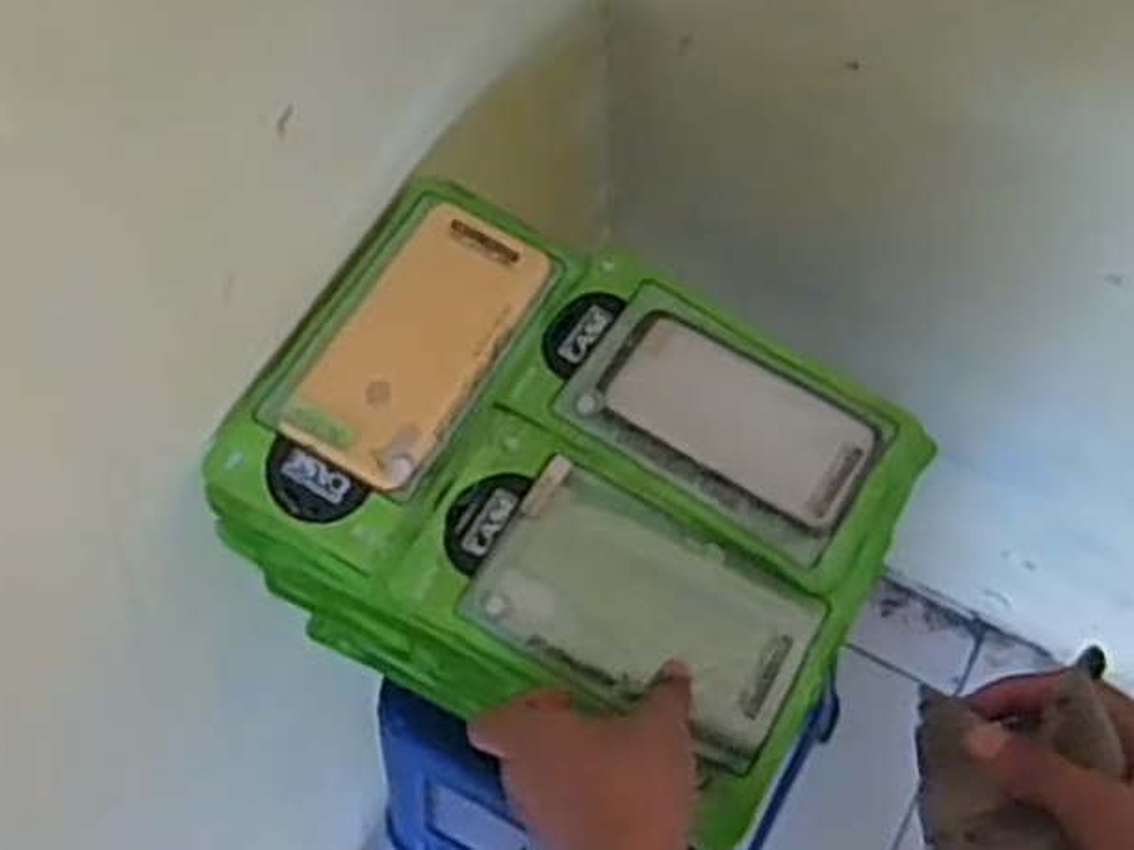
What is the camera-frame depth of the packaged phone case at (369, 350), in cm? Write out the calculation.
Edges: (492, 203), (253, 561)
Real size across the view ≈ 23.6 cm
Size in the image = sqrt((492 - 253)^2 + (561 - 203)^2) = 430 px
Focal length ≈ 1360 px
Distance from the camera = focal length * real size / size in the image = 1360 * 23.6 / 430 = 74.6 cm
